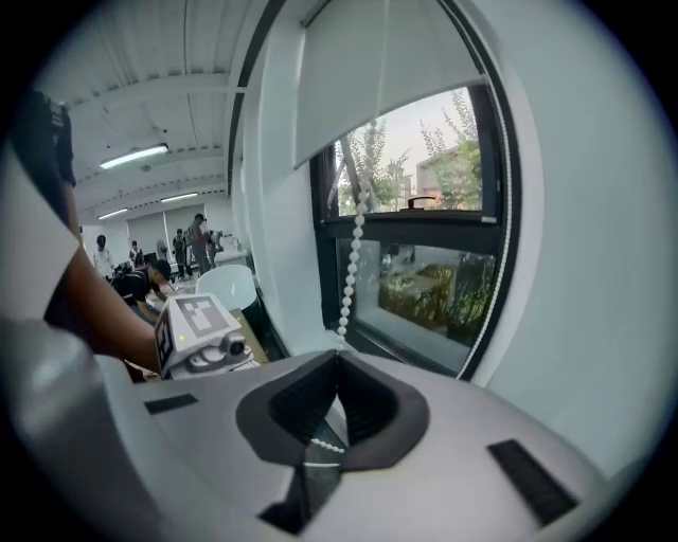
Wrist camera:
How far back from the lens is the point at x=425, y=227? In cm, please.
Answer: 39.5
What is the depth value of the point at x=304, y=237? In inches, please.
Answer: 30.8
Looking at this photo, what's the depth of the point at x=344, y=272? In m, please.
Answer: 0.961
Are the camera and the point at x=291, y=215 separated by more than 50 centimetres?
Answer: Yes.
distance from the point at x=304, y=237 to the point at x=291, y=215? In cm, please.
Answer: 12.6
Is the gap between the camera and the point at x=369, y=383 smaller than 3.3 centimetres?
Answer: No.
